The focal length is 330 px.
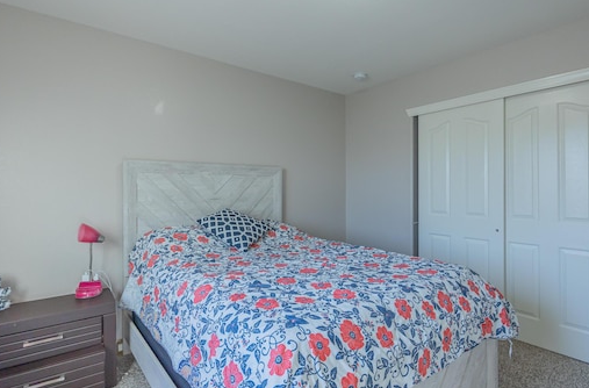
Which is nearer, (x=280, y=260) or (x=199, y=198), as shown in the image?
(x=280, y=260)

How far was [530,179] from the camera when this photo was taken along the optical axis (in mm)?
2642

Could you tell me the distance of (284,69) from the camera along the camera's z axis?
3.26 metres

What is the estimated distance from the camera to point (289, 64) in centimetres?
314

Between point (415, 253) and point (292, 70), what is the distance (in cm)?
227

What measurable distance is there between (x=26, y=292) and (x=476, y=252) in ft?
11.6

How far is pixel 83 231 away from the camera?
2.20 meters

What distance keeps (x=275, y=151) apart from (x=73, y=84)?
180 centimetres

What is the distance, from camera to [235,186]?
310 centimetres

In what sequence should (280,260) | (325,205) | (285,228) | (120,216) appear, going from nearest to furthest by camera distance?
(280,260), (120,216), (285,228), (325,205)

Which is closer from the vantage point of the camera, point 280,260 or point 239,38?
point 280,260

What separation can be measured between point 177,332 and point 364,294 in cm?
89

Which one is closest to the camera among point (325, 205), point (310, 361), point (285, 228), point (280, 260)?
point (310, 361)

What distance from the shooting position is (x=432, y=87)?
3215mm

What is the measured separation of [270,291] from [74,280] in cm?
174

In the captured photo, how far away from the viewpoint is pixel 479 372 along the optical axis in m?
1.62

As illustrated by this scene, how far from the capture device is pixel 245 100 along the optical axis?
3.27 metres

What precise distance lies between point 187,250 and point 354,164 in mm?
2400

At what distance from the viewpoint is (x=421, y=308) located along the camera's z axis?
1.39 metres

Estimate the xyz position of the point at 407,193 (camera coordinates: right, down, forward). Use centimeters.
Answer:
(120, 0, 345)

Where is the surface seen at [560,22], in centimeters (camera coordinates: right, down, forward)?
(193, -124, 238)

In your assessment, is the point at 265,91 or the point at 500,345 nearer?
the point at 500,345

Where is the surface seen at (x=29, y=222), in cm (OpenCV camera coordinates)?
(-177, 19, 221)
